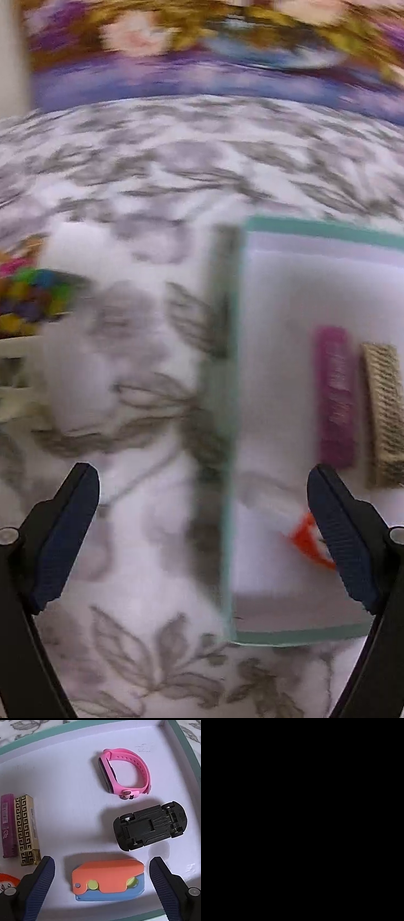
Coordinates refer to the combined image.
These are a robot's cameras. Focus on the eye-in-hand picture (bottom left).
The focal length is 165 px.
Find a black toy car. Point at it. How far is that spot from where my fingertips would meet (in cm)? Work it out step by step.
Where the fingertips would meet: at (101, 859), depth ≈ 12.9 cm
Black toy car: at (150, 825), depth ≈ 14.9 cm
Ahead = object depth - fingertip depth = 14.9 - 12.9 = 2.0 cm
Right of the fingertips ≈ 4.5 cm
Down from the fingertips ≈ -2.6 cm
Distance = sqrt(ahead^2 + right^2 + down^2) = sqrt(2.0^2 + 4.5^2 + (-2.6)^2) = 5.6 cm
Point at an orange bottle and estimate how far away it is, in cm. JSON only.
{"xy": [5, 881], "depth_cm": 15.0}
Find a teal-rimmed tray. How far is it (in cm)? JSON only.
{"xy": [197, 765], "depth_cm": 16.1}
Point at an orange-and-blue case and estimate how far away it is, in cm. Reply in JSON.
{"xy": [107, 880], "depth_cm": 14.4}
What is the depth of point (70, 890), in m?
0.164
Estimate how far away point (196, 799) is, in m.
0.173
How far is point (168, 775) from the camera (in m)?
0.185
